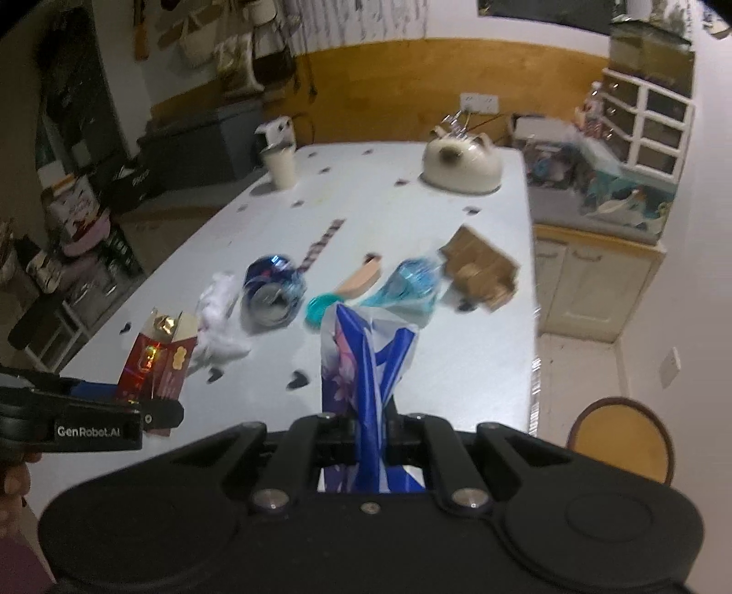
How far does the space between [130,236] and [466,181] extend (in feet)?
7.021

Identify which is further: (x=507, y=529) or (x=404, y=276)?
(x=404, y=276)

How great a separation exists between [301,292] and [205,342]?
0.479ft

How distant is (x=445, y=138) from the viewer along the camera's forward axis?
61.7 cm

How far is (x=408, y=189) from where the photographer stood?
0.685 m

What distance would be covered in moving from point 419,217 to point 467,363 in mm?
328

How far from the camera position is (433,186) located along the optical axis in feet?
2.244

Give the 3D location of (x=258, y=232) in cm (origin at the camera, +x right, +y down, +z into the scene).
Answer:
(-22.5, -16.7, 63.2)

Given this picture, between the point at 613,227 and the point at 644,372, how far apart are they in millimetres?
503

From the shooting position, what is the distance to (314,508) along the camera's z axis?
0.174 ft

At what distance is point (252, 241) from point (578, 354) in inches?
48.70

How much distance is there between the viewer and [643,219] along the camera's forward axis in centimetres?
81.9

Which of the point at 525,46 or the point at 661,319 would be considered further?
the point at 525,46

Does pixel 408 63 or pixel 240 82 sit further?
pixel 240 82

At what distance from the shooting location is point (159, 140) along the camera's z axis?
4.595 ft

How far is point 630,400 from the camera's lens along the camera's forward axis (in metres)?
0.512

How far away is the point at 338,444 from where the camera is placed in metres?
0.092

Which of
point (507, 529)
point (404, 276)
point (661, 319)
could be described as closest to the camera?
point (507, 529)

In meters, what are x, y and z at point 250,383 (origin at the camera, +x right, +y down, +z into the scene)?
(-0.144, 0.078, 0.378)

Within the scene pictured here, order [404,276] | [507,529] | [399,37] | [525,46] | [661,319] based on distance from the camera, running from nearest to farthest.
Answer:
[507,529] < [404,276] < [661,319] < [525,46] < [399,37]

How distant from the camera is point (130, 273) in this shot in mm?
1954

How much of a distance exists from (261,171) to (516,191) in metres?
1.305

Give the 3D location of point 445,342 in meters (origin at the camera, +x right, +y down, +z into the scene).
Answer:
(0.084, 0.029, 0.386)
